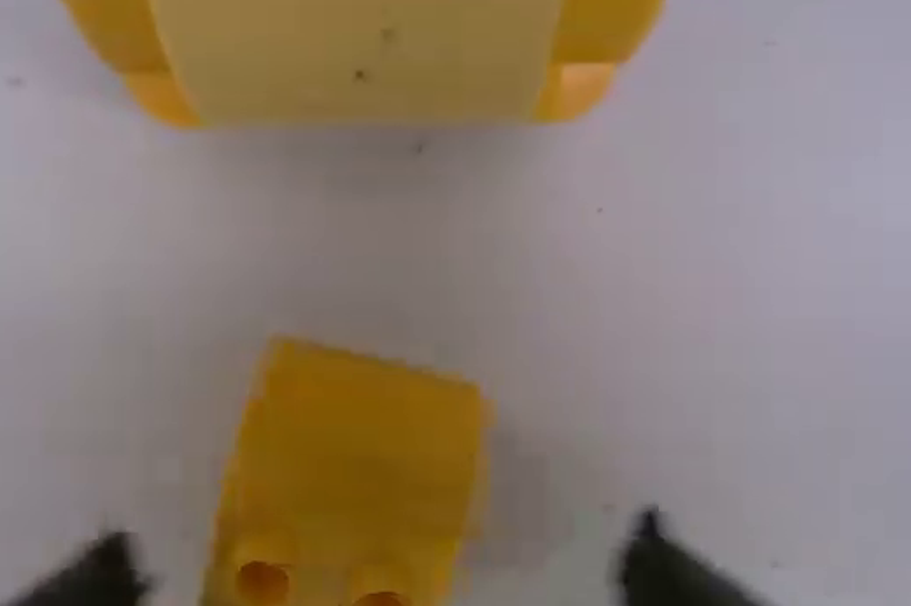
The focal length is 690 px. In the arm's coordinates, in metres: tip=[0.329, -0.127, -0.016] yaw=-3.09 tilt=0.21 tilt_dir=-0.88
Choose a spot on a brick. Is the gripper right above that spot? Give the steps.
Brick: pixel (351, 491)
Going straight down, the gripper lands at: (369, 570)
Error right in the picture ≈ -0.001 m
Error up in the picture ≈ 0.015 m
Picture right, in the arm's axes = (cos(yaw), sin(yaw)) = (cos(-3.09), sin(-3.09)) = (-0.999, -0.052)
Picture up, in the arm's axes = (-sin(yaw), cos(yaw)) = (0.052, -0.999)
Move = error right × picture right + error up × picture up = -0.001 × (-0.999, -0.052) + 0.015 × (0.052, -0.999) = (0.002, -0.015) m
Goal = tip + move = (0.329, -0.127) + (0.002, -0.015) = (0.331, -0.142) m
Length of the move = √(0.002² + (-0.015)²) = 0.015 m
Lined up (within 0.02 m)? 0.015 < 0.02, so yes
